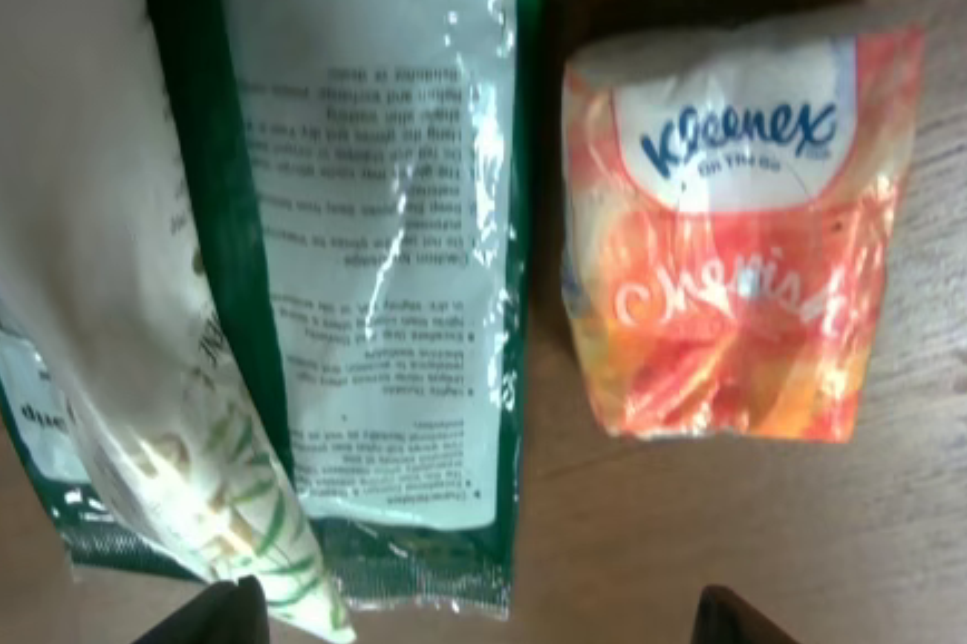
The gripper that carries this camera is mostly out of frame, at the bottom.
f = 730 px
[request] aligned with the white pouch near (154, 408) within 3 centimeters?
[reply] no
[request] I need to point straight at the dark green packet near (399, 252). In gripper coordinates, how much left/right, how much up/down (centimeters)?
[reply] left 1.2 centimeters, up 3.0 centimeters
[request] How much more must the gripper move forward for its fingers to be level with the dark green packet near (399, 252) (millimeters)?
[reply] 71 millimeters
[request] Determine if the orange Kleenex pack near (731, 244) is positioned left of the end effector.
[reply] no
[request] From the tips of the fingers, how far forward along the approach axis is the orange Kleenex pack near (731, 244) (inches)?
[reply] 2.0 inches
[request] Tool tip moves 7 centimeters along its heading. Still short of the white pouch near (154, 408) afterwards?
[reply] no
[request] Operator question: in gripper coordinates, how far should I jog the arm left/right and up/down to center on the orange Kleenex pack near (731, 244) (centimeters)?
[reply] right 4.7 centimeters, up 3.7 centimeters
